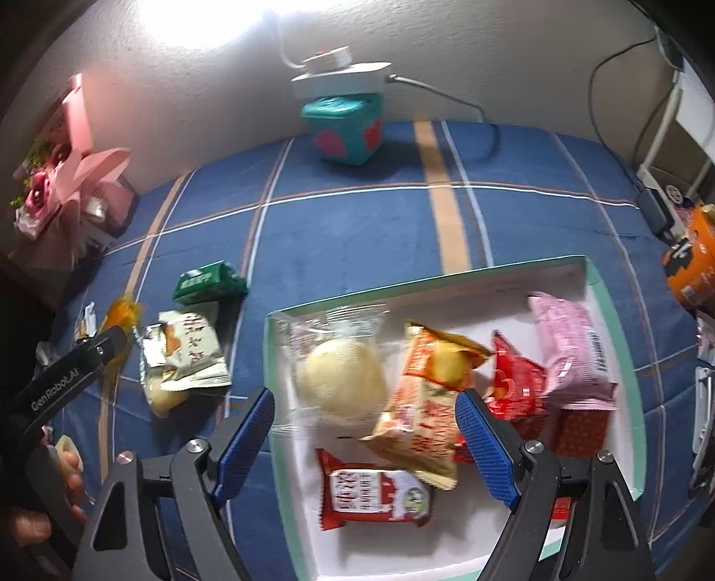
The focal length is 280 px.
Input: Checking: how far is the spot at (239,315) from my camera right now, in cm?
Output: 25.0
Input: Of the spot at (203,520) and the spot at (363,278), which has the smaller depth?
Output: spot at (203,520)
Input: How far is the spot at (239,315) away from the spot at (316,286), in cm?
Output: 8.2
